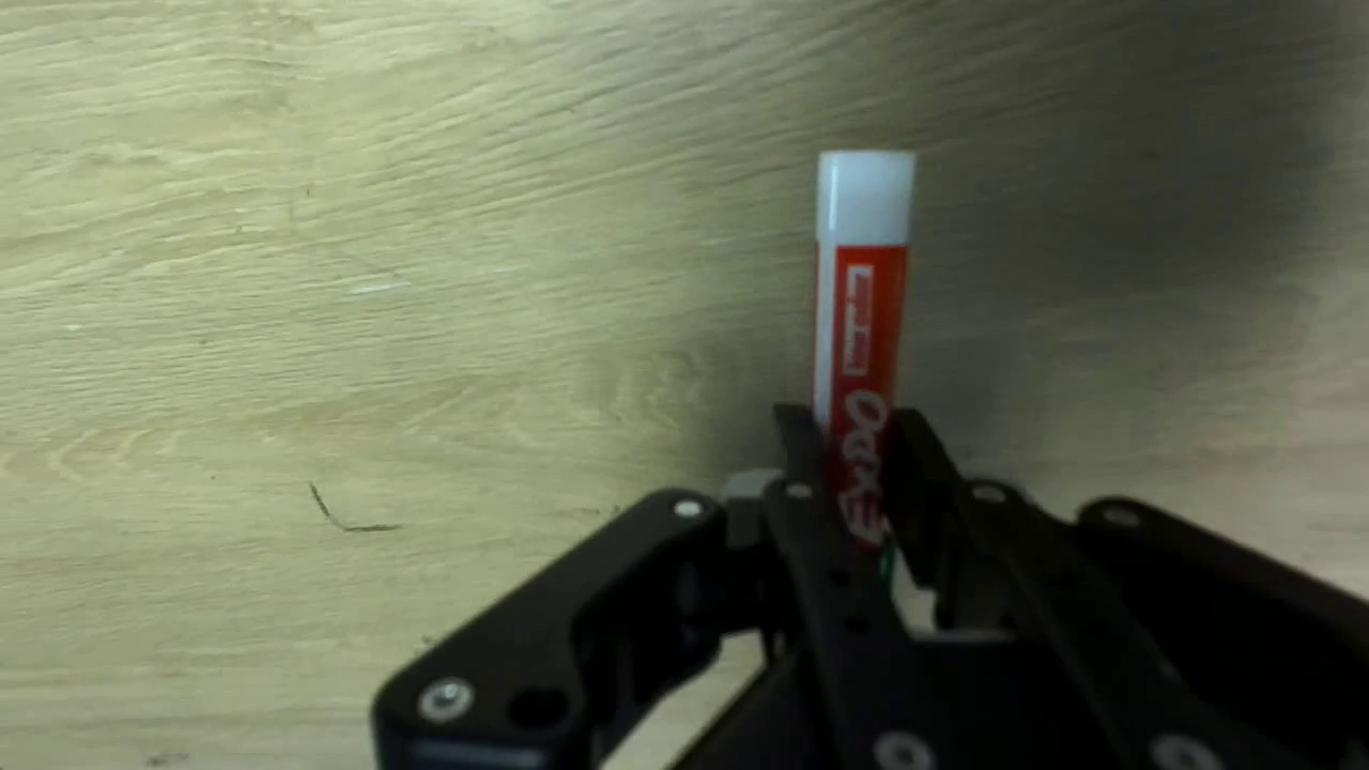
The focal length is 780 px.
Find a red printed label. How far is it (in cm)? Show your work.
Position in the image: (867, 319)
Opposite edges: (831, 393), (894, 397)
Span in pixels = sqrt((894 - 831)**2 + (397 - 393)**2) = 63 px
True span ~ 1.3 cm
Depth = focal length * true span / span in pixels = 780 * 1.3 / 63 = 16.1 cm
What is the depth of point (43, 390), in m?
0.30
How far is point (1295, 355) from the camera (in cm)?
25.2
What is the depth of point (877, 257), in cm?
14.7
